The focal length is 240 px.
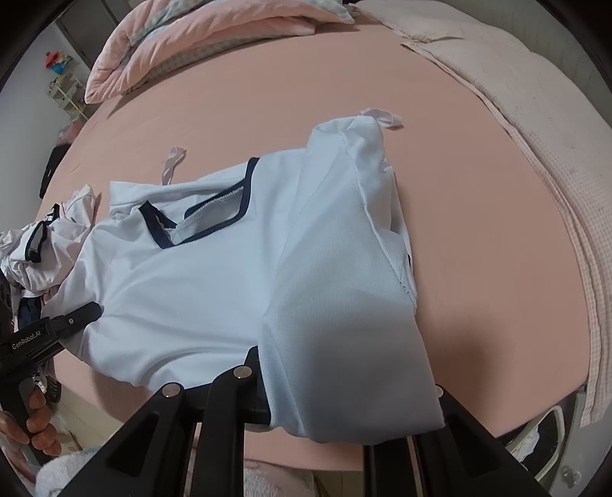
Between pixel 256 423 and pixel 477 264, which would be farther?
pixel 477 264

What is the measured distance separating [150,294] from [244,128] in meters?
0.207

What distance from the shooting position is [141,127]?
35.0 centimetres

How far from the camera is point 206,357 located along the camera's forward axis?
133 mm

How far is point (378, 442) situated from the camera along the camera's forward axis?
0.049m

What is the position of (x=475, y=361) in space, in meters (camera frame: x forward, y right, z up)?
(0.128, 0.123, -0.069)

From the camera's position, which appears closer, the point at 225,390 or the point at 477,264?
the point at 225,390

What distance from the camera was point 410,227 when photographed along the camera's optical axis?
0.173 meters

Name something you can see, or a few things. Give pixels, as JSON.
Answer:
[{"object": "pale pink blanket", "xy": [536, 161]}]

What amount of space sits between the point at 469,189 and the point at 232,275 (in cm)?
21.7

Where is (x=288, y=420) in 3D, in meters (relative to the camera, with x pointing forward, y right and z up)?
(0.060, -0.005, -0.047)

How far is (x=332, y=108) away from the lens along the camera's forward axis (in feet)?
0.732

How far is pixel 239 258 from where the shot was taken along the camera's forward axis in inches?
6.22

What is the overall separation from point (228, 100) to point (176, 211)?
0.205 metres

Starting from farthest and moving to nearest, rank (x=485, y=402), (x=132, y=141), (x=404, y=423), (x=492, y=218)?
(x=132, y=141), (x=492, y=218), (x=485, y=402), (x=404, y=423)

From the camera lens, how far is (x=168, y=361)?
0.449 feet

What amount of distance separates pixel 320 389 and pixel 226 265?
0.397 ft

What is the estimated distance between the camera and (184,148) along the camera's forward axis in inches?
9.42
